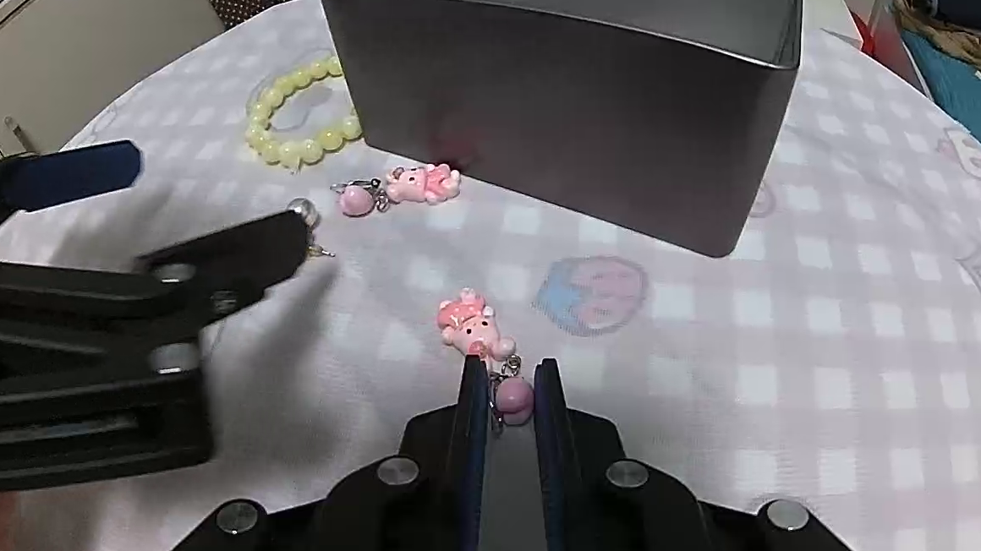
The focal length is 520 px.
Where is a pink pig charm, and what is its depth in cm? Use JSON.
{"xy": [468, 324], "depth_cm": 13.9}
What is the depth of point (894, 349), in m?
0.12
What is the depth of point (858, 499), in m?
0.10
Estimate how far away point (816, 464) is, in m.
0.11
